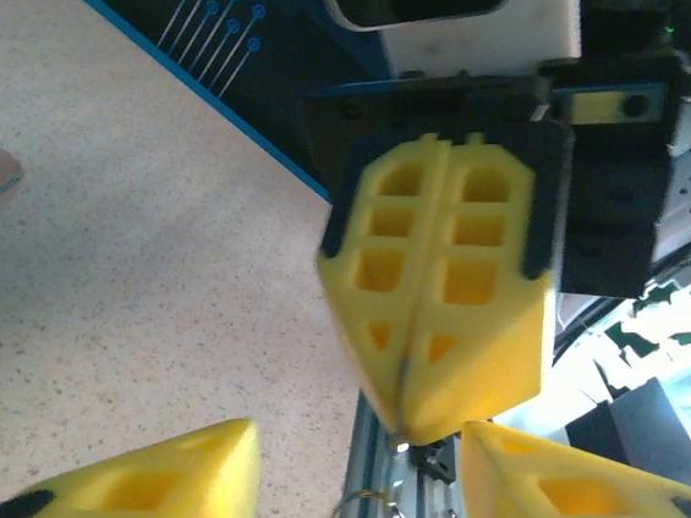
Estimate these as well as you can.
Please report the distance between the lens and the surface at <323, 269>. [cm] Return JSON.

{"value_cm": 10.5}

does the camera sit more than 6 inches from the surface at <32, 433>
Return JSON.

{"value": true}

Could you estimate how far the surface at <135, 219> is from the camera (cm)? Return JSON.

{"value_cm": 40.0}

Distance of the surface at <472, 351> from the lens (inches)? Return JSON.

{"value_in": 3.4}

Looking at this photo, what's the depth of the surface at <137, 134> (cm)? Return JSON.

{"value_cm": 49.3}

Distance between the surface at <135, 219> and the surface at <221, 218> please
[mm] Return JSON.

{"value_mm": 102}

